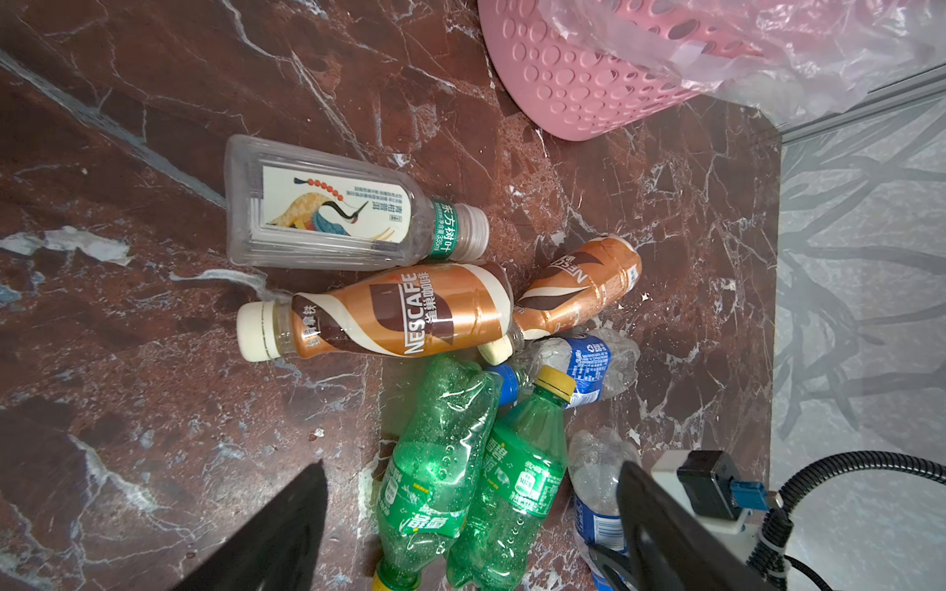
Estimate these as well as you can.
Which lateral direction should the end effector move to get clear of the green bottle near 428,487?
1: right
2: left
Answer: 1
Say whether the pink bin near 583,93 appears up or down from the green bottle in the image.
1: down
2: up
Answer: 2
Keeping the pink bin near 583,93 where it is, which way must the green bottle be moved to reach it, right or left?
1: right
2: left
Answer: 1
